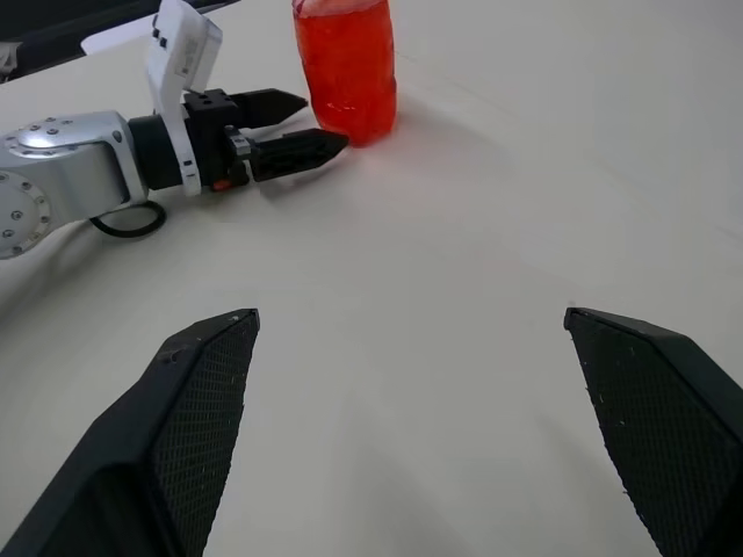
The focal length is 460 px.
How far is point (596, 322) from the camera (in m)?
0.090
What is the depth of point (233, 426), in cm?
8.5
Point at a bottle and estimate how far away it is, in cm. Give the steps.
Pixel: (346, 65)
Edge pixels: (306, 75), (394, 68)
Apparent span = sqrt((394 - 306)^2 + (75 - 68)^2) = 88 px
Actual span: about 6.6 cm
Depth = focal length * actual span / apparent span = 460 * 6.6 / 88 = 34.5 cm
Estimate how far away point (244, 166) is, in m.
0.320
